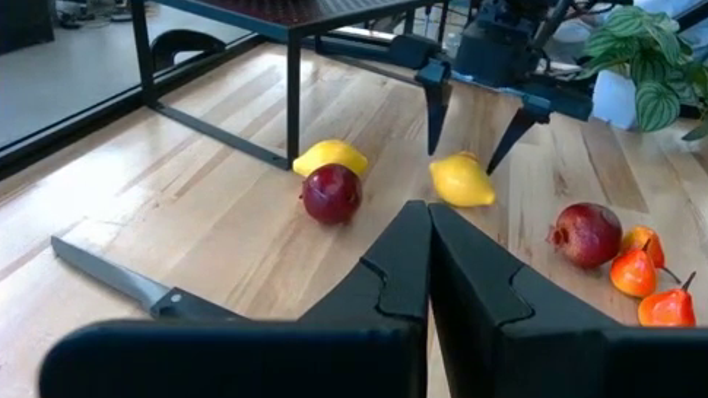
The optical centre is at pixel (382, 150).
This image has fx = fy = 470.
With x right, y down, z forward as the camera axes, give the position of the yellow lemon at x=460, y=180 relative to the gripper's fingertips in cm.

(5.9, 0.7, 30.3)

